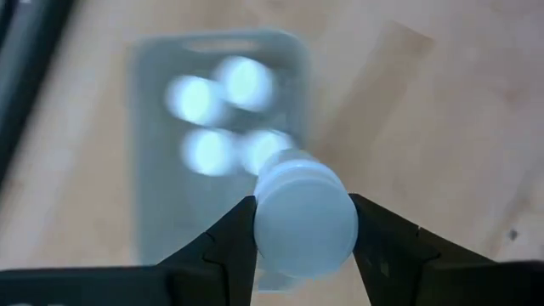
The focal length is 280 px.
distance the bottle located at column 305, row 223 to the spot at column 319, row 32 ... 22.3 cm
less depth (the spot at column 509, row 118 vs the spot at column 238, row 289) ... the spot at column 238, row 289
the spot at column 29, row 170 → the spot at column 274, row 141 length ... 29.2 cm
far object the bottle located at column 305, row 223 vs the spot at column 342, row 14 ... the spot at column 342, row 14
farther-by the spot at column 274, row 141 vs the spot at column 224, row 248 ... 14.3 cm
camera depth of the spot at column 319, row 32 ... 26.0 cm
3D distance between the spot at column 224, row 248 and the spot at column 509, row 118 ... 29.3 cm
